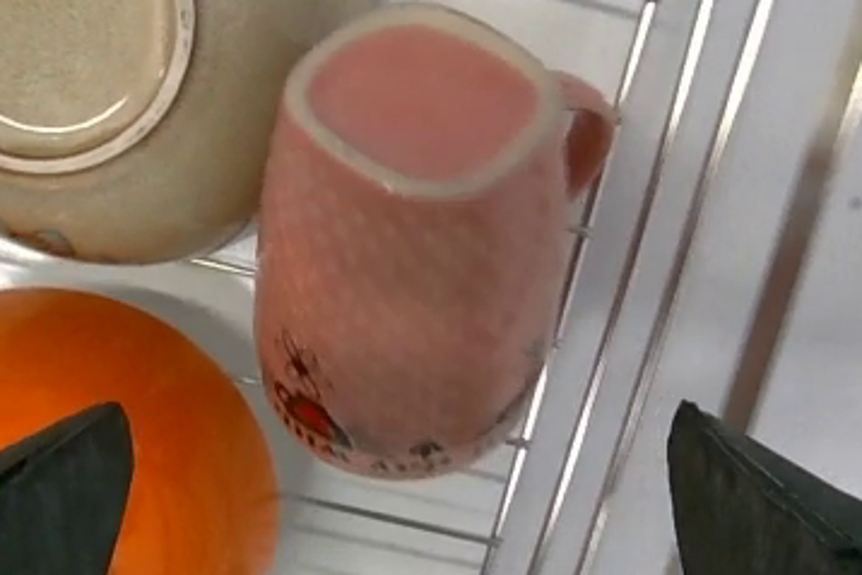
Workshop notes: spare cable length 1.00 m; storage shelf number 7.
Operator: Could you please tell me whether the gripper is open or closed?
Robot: It is open.
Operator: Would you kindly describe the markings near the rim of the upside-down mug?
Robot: There is a dark printed design with a patch of red near the rim.
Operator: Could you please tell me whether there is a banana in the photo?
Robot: No, there isn't.
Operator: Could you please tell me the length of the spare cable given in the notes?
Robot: The spare cable is 1.00 m long.
Operator: will need to grip the pink cup at (410, 236), how wide is it
Report lengths in cm.
Robot: 6.0 centimeters.
